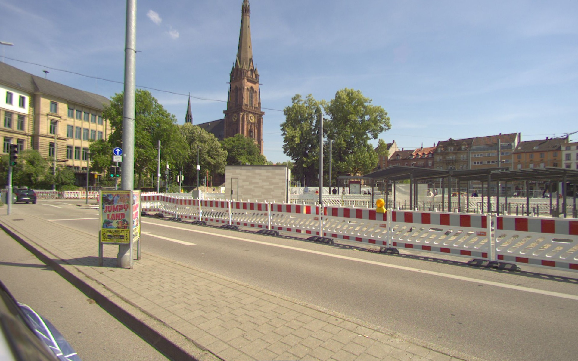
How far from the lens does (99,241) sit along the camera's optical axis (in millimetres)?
7477

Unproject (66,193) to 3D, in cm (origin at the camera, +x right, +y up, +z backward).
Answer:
(-3163, -193, -4360)

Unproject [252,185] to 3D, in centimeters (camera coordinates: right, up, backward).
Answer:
(-193, -35, -1779)

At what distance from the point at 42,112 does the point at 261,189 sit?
63.4 metres

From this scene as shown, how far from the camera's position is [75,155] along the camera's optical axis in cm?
6747

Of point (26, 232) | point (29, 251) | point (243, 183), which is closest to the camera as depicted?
point (29, 251)

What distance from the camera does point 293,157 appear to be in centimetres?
5813

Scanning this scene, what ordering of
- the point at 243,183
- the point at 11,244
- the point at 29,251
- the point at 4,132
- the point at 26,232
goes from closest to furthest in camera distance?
the point at 29,251, the point at 11,244, the point at 26,232, the point at 243,183, the point at 4,132

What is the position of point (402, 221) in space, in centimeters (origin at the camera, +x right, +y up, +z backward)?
(290, -100, -738)

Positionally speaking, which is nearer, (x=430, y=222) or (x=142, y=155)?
(x=430, y=222)

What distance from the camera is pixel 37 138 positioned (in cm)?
5857

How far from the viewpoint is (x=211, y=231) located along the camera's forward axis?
11.4m

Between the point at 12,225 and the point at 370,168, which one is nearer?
the point at 12,225

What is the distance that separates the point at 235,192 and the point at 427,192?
538 inches

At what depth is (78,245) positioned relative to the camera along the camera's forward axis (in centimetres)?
693

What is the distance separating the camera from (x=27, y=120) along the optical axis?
5798 cm

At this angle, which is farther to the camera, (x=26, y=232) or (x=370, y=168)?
(x=370, y=168)

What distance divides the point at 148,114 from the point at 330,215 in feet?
204

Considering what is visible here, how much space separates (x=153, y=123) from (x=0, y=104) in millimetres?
25191

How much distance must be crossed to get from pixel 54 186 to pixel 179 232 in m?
53.0

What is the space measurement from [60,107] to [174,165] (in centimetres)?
2610

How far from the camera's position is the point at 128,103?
16.5 feet

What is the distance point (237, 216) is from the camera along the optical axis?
17.8m
